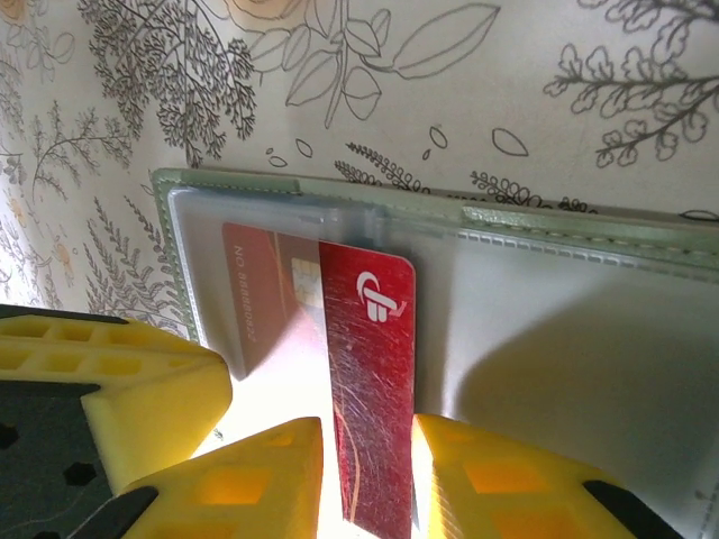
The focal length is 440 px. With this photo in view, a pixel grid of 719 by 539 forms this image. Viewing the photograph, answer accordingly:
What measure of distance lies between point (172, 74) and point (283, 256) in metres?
0.07

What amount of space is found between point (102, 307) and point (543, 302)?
0.22 meters

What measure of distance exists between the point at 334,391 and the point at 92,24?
13.8 cm

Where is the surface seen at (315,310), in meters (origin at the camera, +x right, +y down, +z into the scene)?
(-0.011, 0.009, 0.099)

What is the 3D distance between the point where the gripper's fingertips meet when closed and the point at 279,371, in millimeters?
36

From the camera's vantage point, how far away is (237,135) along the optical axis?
0.11m

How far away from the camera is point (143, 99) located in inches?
5.34

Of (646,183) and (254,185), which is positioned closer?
(646,183)

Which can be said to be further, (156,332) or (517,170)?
(156,332)

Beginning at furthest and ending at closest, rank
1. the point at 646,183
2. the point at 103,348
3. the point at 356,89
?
the point at 103,348 → the point at 356,89 → the point at 646,183

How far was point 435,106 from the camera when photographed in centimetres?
7.8

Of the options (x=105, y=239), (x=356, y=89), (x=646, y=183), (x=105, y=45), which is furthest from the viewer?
(x=105, y=239)

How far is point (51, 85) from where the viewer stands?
17.2 centimetres

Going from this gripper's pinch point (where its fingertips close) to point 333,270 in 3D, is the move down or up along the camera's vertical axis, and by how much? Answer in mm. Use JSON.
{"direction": "up", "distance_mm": 35}

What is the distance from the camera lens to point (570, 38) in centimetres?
6.3

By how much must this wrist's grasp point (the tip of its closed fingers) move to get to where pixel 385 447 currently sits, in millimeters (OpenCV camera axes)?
(4, 6, 9)

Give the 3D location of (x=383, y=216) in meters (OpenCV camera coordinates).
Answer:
(0.004, -0.011, 0.088)

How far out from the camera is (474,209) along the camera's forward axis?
0.08 meters

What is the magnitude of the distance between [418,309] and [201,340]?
0.09 m

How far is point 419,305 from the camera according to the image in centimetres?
9.0

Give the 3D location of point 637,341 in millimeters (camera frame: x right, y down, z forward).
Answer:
(43, 11, 67)

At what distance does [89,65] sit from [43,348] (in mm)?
100

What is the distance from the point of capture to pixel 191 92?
0.393ft

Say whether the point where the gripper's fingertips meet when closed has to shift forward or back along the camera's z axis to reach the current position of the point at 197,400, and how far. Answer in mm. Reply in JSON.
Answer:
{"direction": "forward", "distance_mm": 22}

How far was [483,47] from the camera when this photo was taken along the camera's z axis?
0.230 feet

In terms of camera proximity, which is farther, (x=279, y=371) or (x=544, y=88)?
(x=279, y=371)

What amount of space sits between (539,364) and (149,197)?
13.7cm
